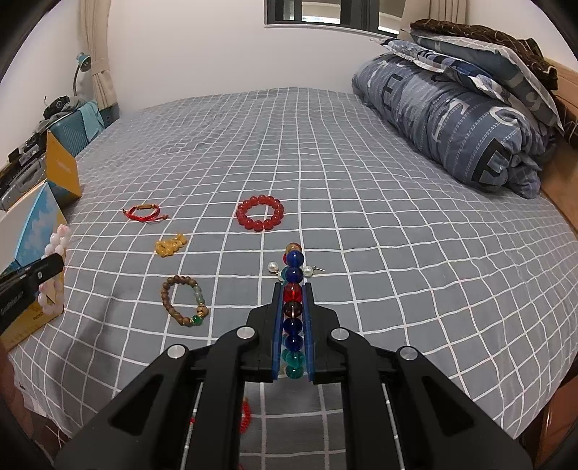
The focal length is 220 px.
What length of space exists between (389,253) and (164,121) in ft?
3.369

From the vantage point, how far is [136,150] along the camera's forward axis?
23.50 inches

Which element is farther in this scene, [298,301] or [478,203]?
[478,203]

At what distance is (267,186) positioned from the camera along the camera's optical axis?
38.4 cm

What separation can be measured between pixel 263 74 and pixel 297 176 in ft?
2.863

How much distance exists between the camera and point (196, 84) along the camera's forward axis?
35.50 inches

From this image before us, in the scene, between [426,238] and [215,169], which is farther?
[215,169]

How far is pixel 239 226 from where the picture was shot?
304 mm

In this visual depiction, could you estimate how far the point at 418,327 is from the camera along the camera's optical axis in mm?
191

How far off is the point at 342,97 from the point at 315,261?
975 millimetres

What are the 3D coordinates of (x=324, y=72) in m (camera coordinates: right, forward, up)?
(0.150, 0.908, 0.828)

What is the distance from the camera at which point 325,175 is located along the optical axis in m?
0.422

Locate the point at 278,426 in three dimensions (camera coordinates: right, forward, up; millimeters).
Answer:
(-13, 127, -150)

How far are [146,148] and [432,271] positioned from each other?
850 mm

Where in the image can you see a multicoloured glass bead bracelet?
(293, 275)

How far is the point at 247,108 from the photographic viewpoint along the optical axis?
82.2 centimetres

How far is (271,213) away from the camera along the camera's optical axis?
32.7 centimetres

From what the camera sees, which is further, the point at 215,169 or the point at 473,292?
the point at 215,169
